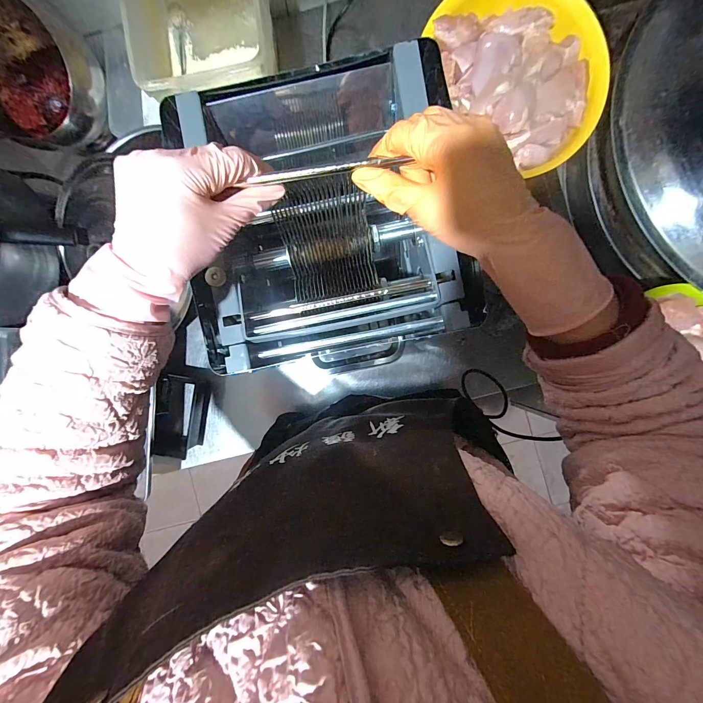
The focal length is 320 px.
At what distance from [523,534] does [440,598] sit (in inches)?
2.10

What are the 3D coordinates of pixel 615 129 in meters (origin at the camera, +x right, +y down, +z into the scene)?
(0.409, -0.344, 0.497)

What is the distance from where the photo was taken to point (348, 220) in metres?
0.36

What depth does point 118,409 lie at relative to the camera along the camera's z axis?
0.24 meters

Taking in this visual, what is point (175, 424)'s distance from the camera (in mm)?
644

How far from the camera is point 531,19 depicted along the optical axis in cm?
51.2

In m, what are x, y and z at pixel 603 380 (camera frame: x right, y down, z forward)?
(0.190, 0.022, 0.243)

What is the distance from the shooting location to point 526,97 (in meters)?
0.47

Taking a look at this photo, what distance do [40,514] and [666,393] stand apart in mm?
458

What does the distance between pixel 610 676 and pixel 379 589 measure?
9.1cm

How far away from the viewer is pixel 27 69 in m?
0.57

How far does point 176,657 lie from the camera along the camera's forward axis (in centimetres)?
14.6

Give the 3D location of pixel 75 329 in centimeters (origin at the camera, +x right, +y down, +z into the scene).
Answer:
(-17.9, -1.4, 20.8)

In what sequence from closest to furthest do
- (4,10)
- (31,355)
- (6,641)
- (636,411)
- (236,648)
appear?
(236,648), (6,641), (31,355), (636,411), (4,10)

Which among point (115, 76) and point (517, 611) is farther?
point (115, 76)

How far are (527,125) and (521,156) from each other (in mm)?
39

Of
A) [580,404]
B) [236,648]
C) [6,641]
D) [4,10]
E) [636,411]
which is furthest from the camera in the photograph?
[4,10]

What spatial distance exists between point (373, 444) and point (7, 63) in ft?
3.02

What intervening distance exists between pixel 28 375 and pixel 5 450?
0.181 feet

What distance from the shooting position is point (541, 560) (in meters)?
0.15

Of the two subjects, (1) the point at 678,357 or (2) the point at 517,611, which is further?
(1) the point at 678,357

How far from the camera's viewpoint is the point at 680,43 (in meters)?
0.47

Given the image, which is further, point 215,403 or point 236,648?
point 215,403
